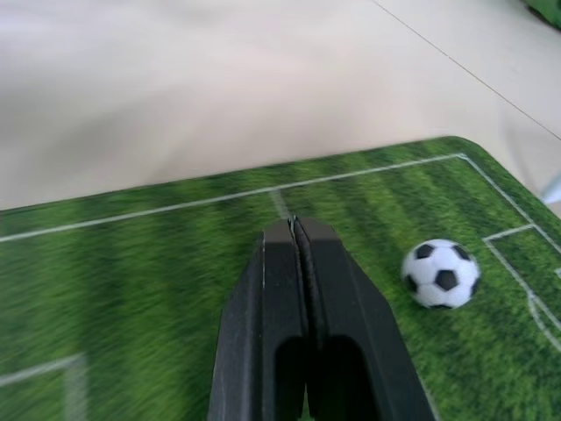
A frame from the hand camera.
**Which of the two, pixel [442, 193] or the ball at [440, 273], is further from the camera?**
pixel [442, 193]

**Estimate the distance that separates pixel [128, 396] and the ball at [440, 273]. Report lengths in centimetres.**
Roughly 10.0 centimetres in a straight line.

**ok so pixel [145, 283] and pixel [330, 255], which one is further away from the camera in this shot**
pixel [145, 283]

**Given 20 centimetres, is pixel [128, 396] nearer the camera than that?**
Yep

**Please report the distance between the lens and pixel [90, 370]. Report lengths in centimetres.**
I'd estimate 9.5 centimetres.

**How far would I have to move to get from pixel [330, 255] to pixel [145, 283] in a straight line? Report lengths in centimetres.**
They're about 6.8 centimetres apart.

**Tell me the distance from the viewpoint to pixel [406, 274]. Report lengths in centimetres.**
About 12.2 centimetres from the camera.

